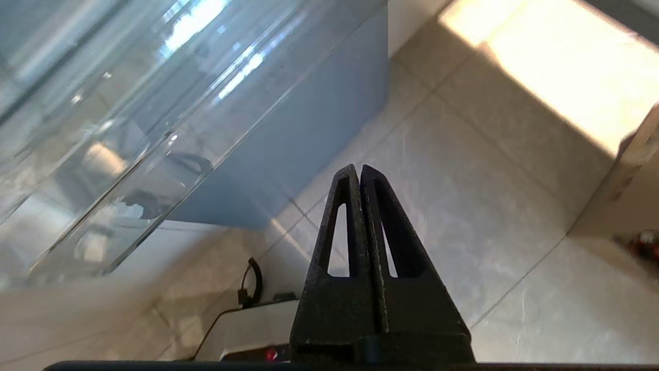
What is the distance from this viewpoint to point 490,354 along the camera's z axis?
0.986m

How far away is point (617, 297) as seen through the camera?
964mm

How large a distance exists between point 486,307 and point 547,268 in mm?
221

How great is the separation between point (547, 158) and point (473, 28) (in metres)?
0.511

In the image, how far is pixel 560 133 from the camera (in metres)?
1.047

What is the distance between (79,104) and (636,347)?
4.665ft

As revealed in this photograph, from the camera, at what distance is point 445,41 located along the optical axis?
115.9cm

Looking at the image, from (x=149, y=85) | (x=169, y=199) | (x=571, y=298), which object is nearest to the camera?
(x=149, y=85)

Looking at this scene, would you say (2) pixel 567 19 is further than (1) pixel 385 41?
Yes

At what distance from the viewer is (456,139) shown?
3.605 ft

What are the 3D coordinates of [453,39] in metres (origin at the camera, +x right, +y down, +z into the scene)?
(0.439, -0.504, 1.156)

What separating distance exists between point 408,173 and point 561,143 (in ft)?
1.600

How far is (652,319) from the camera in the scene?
94.4 centimetres

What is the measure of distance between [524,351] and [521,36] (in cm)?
101.5

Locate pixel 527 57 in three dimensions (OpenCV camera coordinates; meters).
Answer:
(0.674, -0.426, 1.107)

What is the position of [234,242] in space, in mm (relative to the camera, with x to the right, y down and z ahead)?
(-322, 202, 1151)

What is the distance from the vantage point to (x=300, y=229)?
3.725ft

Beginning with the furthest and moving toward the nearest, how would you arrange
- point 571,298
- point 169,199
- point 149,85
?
point 571,298
point 169,199
point 149,85

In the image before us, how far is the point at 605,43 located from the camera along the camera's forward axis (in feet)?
3.518

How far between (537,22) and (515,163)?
1.654 feet

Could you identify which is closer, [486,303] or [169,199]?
[169,199]

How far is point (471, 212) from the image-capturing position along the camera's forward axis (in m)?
1.052
